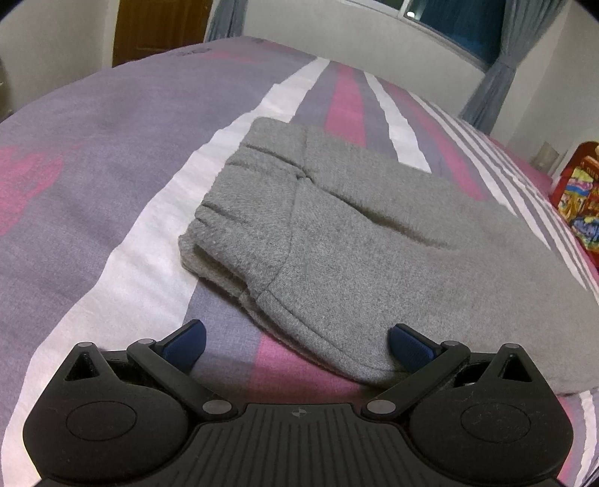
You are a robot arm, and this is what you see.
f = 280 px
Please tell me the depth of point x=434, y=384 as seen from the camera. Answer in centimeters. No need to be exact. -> 7 cm.
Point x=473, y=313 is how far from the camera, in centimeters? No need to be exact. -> 16 cm.
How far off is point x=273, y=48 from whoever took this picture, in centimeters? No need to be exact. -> 74 cm.
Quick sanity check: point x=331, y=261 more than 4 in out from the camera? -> Yes.
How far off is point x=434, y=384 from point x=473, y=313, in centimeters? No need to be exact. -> 12 cm.
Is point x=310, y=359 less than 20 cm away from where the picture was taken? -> Yes.
